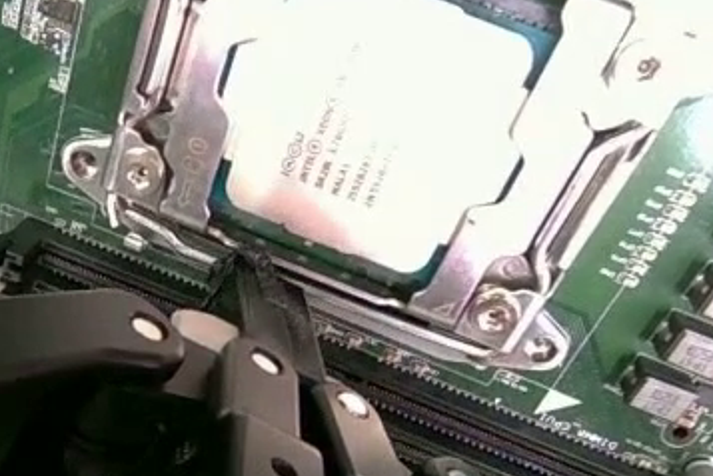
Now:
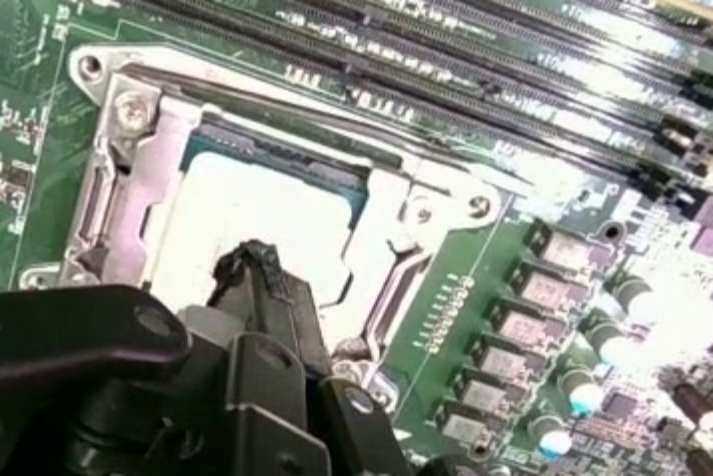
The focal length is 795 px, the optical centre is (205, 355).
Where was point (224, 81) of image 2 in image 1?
out of view
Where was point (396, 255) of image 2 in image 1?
[593, 133]
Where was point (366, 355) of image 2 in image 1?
[529, 282]
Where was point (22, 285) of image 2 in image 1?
[67, 164]
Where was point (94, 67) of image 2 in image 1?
out of view
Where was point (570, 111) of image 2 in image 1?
out of view
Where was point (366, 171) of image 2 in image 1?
out of view
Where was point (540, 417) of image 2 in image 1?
out of view
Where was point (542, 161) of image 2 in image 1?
out of view
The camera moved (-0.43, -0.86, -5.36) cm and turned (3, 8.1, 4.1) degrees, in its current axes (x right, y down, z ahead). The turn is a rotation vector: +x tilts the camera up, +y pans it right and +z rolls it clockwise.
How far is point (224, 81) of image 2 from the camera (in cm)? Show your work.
Match in image 1: out of view, so can't triangulate
Depth ≈ 17.5 cm
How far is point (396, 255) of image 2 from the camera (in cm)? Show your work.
Match in image 1: (593, 133)
Lens distortion: small
Without the rotation = (593, 133) rotated by (-3, -8.1, -4.1) degrees = (444, 167)
Shift in y = 167 - 255 = -88 px
Pixels from centre = 167 - 355 = -188 px
Depth = (focal length × move down - pixels from centre × move ahead) / shift = (795 × (-0.86) - (-188) × (-5.36)) / (-88) = (-683.7 - 1007.68) / (-88) = -1691.38 / (-88) = 19.2 cm
